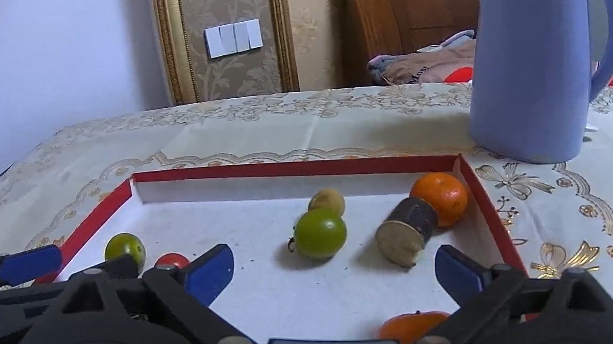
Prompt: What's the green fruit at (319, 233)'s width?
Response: About 3.5 cm.

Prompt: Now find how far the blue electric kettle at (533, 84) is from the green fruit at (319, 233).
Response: About 26.0 cm.

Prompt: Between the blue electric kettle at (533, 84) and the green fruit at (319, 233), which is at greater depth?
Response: The blue electric kettle.

